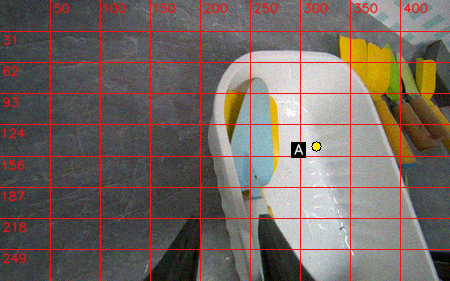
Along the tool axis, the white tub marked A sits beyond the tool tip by 0.11 metres.
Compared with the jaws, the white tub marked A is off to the right.
